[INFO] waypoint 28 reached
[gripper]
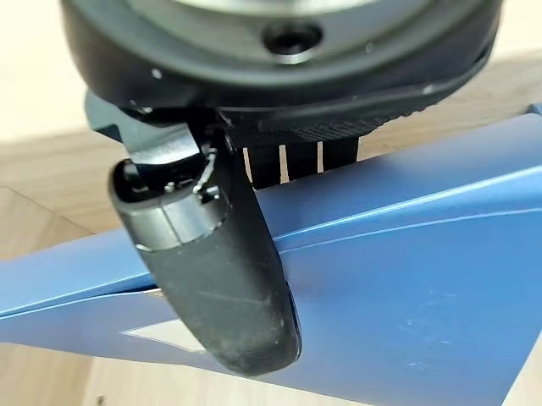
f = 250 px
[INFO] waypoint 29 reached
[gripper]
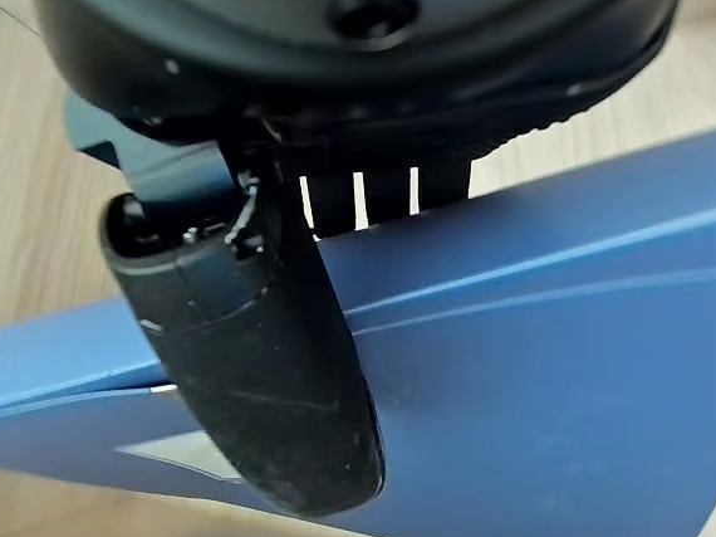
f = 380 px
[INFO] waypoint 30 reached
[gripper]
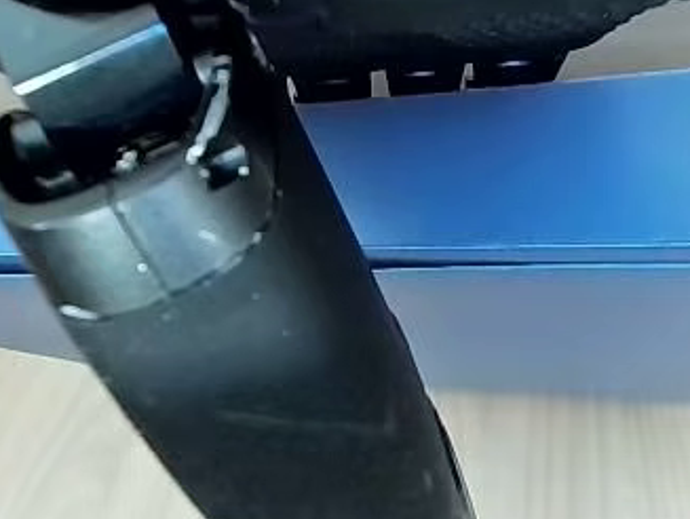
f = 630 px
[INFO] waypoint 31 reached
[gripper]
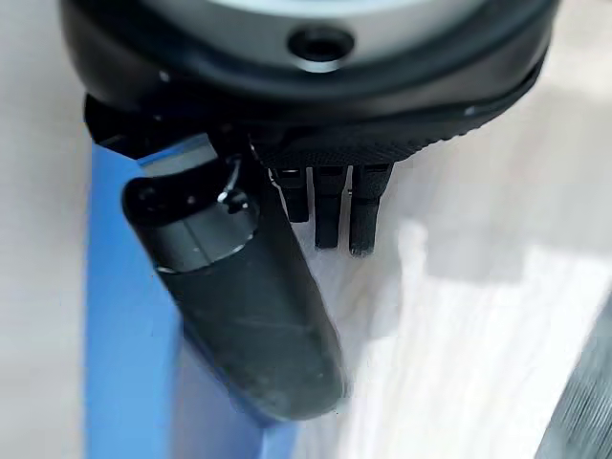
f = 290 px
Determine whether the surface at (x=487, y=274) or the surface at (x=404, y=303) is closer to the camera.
the surface at (x=487, y=274)

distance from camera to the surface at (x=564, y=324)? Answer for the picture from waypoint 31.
approximately 123 mm

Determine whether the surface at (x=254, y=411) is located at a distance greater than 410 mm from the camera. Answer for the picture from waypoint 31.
no

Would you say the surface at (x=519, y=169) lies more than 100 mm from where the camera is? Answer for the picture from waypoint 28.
no

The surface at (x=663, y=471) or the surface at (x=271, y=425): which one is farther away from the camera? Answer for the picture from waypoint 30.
the surface at (x=663, y=471)

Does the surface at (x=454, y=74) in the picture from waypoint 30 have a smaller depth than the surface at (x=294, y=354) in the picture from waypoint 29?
no

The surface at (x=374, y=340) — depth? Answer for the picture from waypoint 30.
approximately 70 mm

